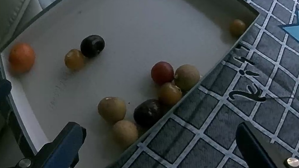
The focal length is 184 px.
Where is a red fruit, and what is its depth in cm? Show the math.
Position in the image: (163, 72)
Edge pixels: (151, 76), (173, 69)
Size in the image = sqrt((173 - 151)^2 + (76 - 69)^2) = 23 px
Actual size ≈ 2.3 cm
Depth = focal length * actual size / size in the image = 184 * 2.3 / 23 = 18.4 cm
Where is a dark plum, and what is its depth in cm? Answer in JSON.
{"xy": [92, 45], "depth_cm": 18.8}
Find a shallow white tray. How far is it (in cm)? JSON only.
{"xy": [151, 8], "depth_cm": 23.6}
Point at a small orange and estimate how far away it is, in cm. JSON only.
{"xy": [75, 59], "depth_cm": 18.3}
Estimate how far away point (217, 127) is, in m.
0.173
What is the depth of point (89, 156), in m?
0.161
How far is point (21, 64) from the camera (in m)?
0.181
